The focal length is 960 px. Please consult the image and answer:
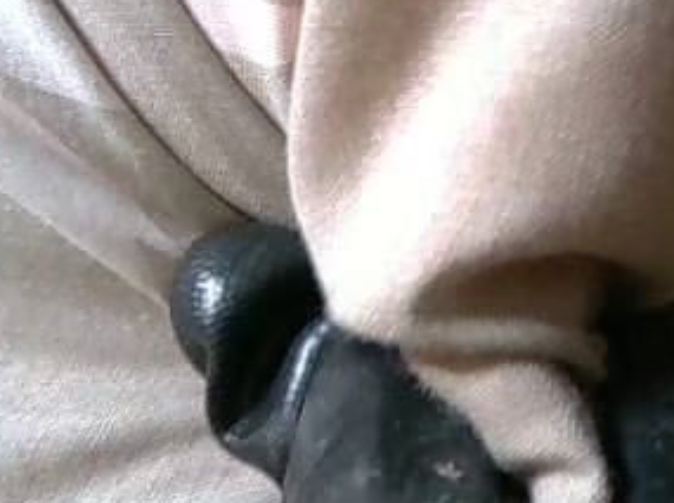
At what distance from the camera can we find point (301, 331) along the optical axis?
0.253ft

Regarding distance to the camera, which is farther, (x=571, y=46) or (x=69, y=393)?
(x=69, y=393)

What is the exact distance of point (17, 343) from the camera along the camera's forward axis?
10.1 cm

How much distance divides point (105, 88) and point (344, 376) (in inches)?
1.53

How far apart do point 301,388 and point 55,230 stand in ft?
0.116

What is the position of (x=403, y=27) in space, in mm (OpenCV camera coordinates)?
(4, -14, 61)

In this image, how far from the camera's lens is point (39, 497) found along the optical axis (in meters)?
0.096

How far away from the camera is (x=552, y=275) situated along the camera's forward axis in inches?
2.36

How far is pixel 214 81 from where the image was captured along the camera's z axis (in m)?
0.087

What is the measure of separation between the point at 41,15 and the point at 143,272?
25 millimetres

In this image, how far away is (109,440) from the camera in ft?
0.319

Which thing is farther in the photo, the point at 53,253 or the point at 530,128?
the point at 53,253

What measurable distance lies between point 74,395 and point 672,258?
0.062m

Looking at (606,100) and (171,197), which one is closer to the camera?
(606,100)

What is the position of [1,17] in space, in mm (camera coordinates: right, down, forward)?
(-30, -21, 90)

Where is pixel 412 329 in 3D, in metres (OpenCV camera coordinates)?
(0.005, 0.005, 0.062)

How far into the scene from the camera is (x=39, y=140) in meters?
0.092

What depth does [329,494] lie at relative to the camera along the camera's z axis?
0.061 metres

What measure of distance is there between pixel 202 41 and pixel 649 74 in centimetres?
4.5

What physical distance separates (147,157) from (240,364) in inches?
0.89

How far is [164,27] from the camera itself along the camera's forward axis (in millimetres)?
87
